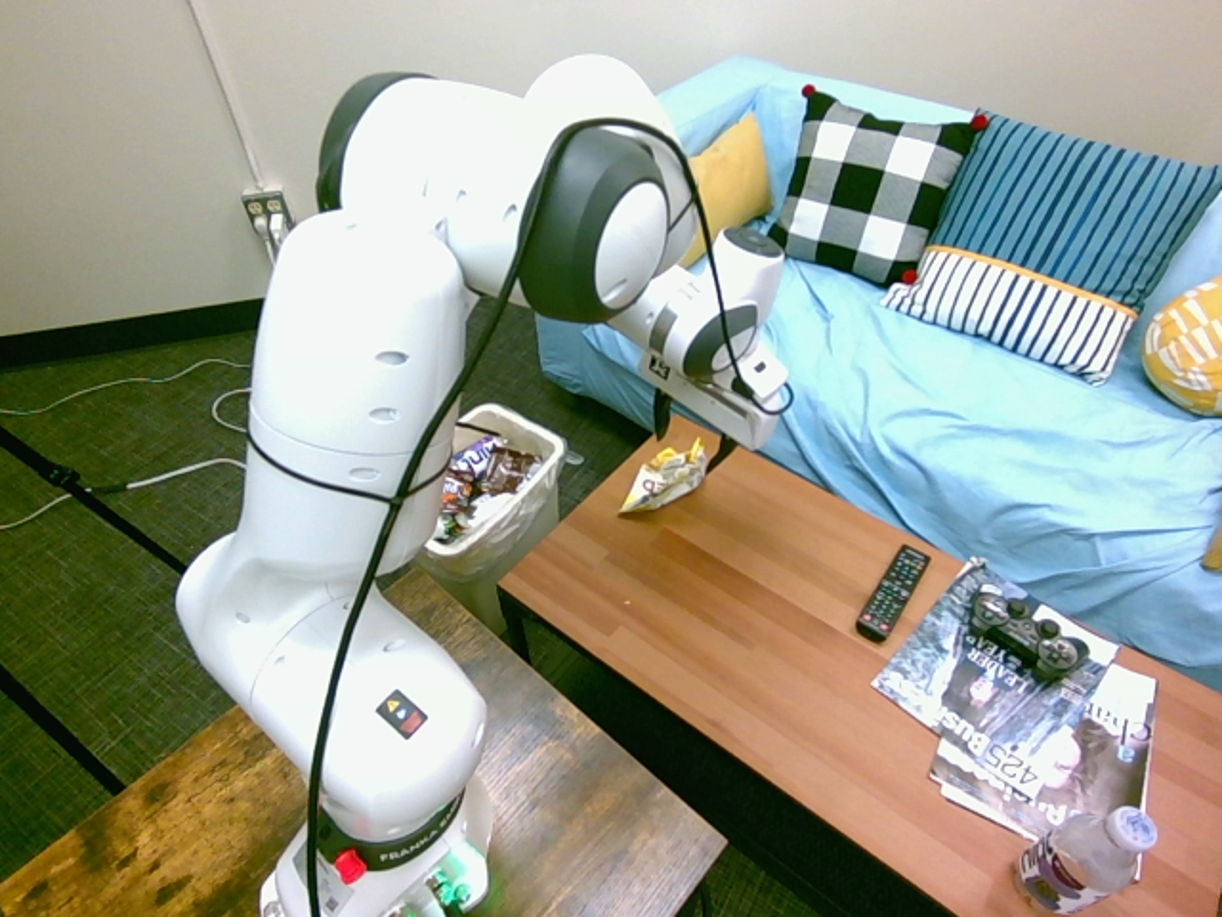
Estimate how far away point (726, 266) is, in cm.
76.4
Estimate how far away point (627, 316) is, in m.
0.782
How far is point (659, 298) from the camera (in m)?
0.760
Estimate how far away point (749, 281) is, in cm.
77.0
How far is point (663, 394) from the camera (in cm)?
99.4
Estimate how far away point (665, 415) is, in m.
1.014
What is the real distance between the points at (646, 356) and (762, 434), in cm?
18.6
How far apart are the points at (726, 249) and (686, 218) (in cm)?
23.9
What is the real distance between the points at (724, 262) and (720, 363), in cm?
10.4
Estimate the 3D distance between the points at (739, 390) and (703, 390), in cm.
7.1
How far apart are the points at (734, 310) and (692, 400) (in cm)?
21.1
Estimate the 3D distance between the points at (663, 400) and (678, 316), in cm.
25.9
